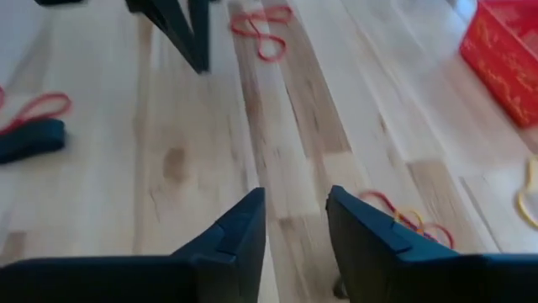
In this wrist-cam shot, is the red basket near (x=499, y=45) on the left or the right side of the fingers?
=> Right
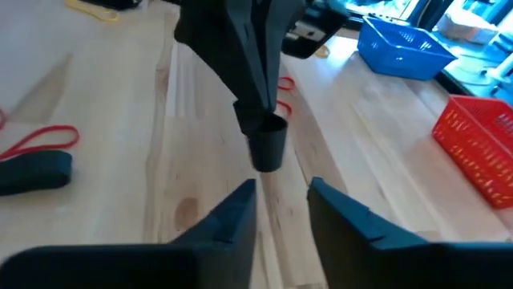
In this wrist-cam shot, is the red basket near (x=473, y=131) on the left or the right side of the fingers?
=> Right
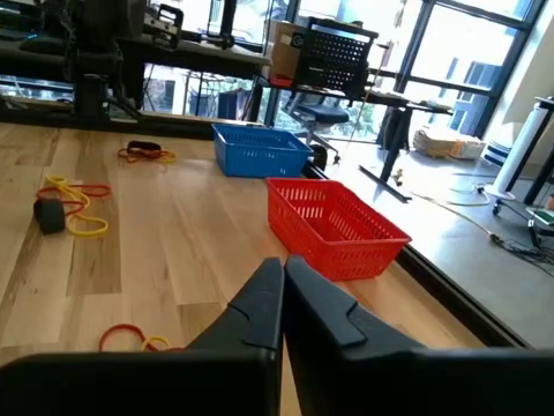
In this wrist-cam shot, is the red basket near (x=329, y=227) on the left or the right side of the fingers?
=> Right
